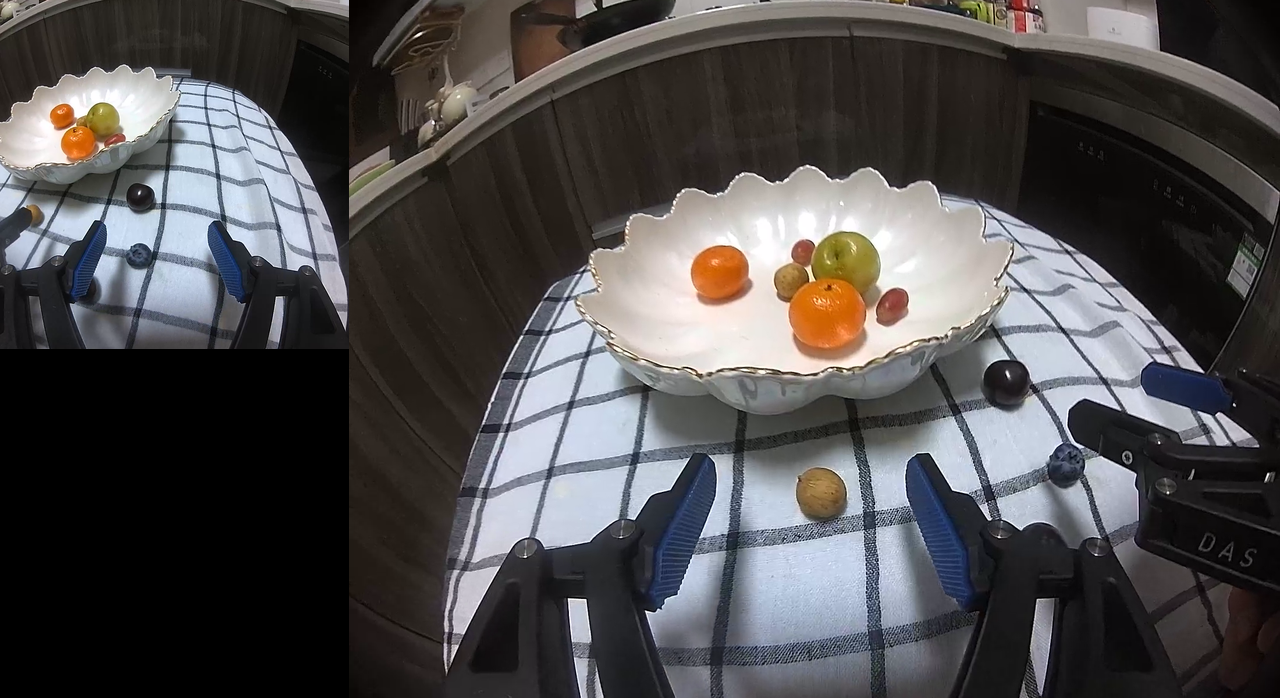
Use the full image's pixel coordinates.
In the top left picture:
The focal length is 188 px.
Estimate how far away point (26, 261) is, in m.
0.14
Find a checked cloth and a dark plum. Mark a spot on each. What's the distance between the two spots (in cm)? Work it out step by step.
Checked cloth: pixel (231, 151), depth ≈ 23.6 cm
Dark plum: pixel (140, 197), depth ≈ 17.9 cm
Gap across the image ≈ 12.6 cm
Depth gap = 23.6 - 17.9 = 5.7 cm
Total distance = sqrt(gap across the image^2 + depth gap^2) = sqrt(12.6^2 + 5.7^2) = 13.8 cm
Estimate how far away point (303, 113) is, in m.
0.48
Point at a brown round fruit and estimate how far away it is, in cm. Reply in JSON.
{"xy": [35, 212], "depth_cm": 17.1}
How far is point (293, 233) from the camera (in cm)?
14.5
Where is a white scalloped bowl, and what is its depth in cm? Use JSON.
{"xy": [69, 173], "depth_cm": 16.2}
